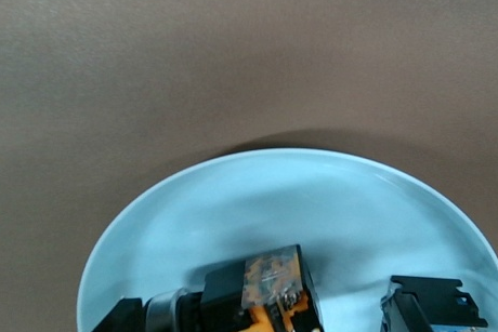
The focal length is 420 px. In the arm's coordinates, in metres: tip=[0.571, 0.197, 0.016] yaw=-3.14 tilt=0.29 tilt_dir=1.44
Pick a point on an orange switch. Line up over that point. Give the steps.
Orange switch: pixel (254, 311)
Going straight down, the gripper lands at: (270, 304)
Gap right in the image: about -0.005 m
Gap up in the image: about 0.005 m
Image right, in the arm's axes = (cos(yaw), sin(yaw)) = (cos(-3.14), sin(-3.14)) = (-1.000, -0.002)
Image up, in the arm's axes = (-sin(yaw), cos(yaw)) = (0.002, -1.000)
Move = gap right * image right + gap up * image up = -0.005 * (-1.000, -0.002) + 0.005 * (0.002, -1.000) = (0.005, -0.005) m
New position = tip + move = (0.571, 0.197) + (0.005, -0.005) = (0.576, 0.192) m
Length of the move = sqrt(0.005^2 + (-0.005)^2) = 0.007 m
Lined up before moving (within 0.02 m)? 0.007 < 0.02, so yes
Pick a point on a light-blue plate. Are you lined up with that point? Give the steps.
Light-blue plate: pixel (303, 197)
Going straight down, the gripper lands at: (270, 304)
Gap right in the image: about 0.013 m
Gap up in the image: about 0.035 m
Image right, in the arm's axes = (cos(yaw), sin(yaw)) = (cos(-3.14), sin(-3.14)) = (-1.000, -0.002)
Image up, in the arm's axes = (-sin(yaw), cos(yaw)) = (0.002, -1.000)
Move = gap right * image right + gap up * image up = 0.013 * (-1.000, -0.002) + 0.035 * (0.002, -1.000) = (-0.013, -0.035) m
New position = tip + move = (0.571, 0.197) + (-0.013, -0.035) = (0.558, 0.162) m
Length of the move = sqrt((-0.013)^2 + (-0.035)^2) = 0.037 m
Lined up (within 0.02 m)? 0.037 >= 0.02, so no
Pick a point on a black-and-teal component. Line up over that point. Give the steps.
Black-and-teal component: pixel (437, 311)
Going straight down, the gripper lands at: (270, 304)
Gap right in the image: about 0.066 m
Gap up in the image: about -0.006 m
Image right, in the arm's axes = (cos(yaw), sin(yaw)) = (cos(-3.14), sin(-3.14)) = (-1.000, -0.002)
Image up, in the arm's axes = (-sin(yaw), cos(yaw)) = (0.002, -1.000)
Move = gap right * image right + gap up * image up = 0.066 * (-1.000, -0.002) + (-0.006) * (0.002, -1.000) = (-0.066, 0.006) m
New position = tip + move = (0.571, 0.197) + (-0.066, 0.006) = (0.505, 0.203) m
Length of the move = sqrt((-0.066)^2 + 0.006^2) = 0.066 m
Lined up before moving (within 0.02 m)? 0.066 >= 0.02, so no
